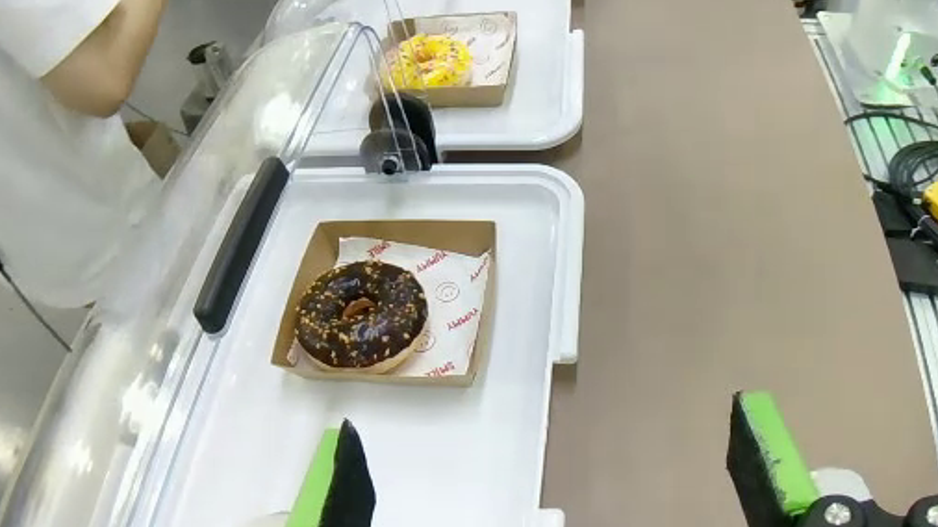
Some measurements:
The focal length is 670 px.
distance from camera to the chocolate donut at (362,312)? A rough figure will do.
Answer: Approximately 453 mm
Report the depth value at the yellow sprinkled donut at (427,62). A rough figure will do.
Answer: Approximately 653 mm
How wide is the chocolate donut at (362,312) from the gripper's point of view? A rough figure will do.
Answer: Approximately 89 mm
